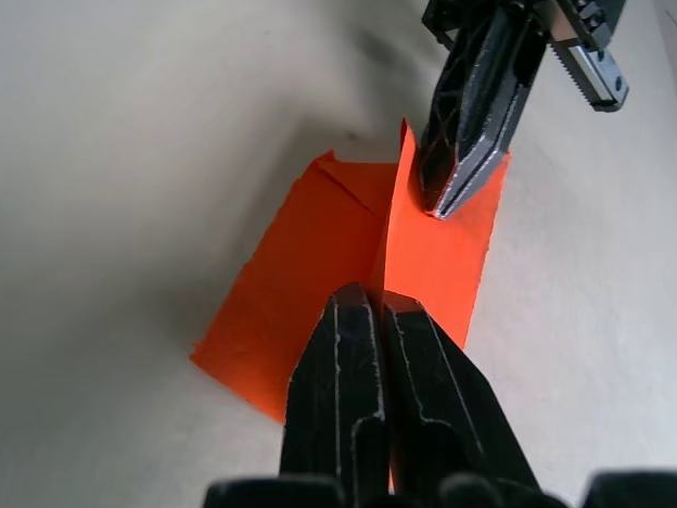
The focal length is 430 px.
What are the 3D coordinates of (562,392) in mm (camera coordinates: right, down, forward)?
(83, 51, 155)

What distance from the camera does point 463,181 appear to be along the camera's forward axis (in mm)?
145

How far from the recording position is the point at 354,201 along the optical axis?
13.3cm

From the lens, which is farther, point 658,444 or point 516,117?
point 658,444

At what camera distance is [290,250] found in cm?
11.7

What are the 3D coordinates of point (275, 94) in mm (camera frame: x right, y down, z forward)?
(-20, -50, 134)

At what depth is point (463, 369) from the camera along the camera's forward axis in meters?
0.068

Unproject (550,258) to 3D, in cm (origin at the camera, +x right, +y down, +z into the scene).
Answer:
(9.3, 0.2, 18.3)

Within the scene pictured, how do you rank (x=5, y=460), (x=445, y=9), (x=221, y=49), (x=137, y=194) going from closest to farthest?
(x=5, y=460) < (x=137, y=194) < (x=221, y=49) < (x=445, y=9)

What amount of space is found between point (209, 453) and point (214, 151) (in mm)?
75

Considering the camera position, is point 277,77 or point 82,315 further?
point 277,77

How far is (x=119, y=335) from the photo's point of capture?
0.289ft

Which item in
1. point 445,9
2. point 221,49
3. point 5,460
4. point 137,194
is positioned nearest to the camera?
point 5,460

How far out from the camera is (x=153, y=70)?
0.370 ft

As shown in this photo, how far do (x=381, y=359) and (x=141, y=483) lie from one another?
54mm

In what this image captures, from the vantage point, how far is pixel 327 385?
2.51 inches

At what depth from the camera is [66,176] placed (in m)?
0.093

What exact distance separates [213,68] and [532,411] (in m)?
0.151

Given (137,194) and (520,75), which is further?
(520,75)

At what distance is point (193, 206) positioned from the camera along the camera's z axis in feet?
0.349

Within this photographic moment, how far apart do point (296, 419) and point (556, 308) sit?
14.6 centimetres

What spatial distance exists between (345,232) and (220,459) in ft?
0.223
